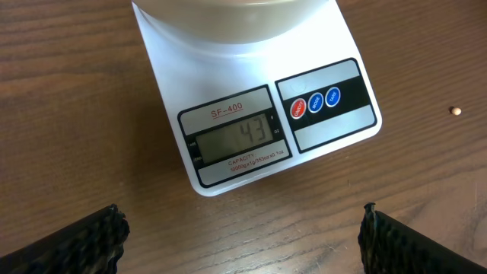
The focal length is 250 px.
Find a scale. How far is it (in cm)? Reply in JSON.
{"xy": [228, 76], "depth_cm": 17.2}
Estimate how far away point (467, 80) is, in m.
0.217
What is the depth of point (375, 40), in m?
0.216
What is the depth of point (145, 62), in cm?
19.3
